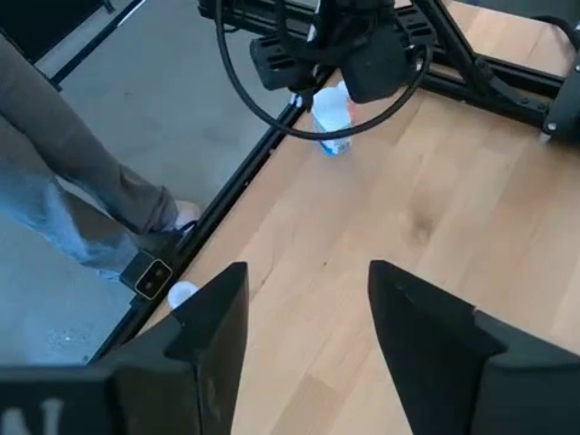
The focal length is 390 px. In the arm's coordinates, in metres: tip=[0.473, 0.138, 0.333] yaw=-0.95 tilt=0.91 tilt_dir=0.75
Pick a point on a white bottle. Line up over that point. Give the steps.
White bottle: pixel (332, 119)
Spot straight below the gripper: (340, 400)
Offset right in the picture ≈ 0.016 m, after correcting for the viewing angle (in raw pixels, the point is left of the landing spot)
Offset up in the picture ≈ 0.303 m
Picture right, in the arm's axes = (cos(yaw), sin(yaw)) = (cos(-0.95), sin(-0.95)) = (0.582, -0.813)
Picture up, in the arm's axes = (-sin(yaw), cos(yaw)) = (0.813, 0.582)
Move = offset right × picture right + offset up × picture up = 0.016 × (0.582, -0.813) + 0.303 × (0.813, 0.582) = (0.256, 0.163) m
Goal = tip + move = (0.473, 0.138) + (0.256, 0.163) = (0.729, 0.301) m
Length of the move = √(0.256² + 0.163²) = 0.303 m
Lined up before the move (within 0.02 m)? 0.303 ≥ 0.02, so no
